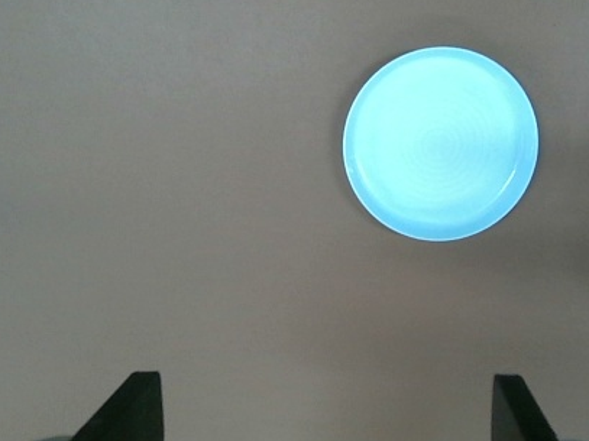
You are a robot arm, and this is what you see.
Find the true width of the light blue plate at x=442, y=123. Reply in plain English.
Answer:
The light blue plate at x=442, y=123: about 18.5 centimetres.
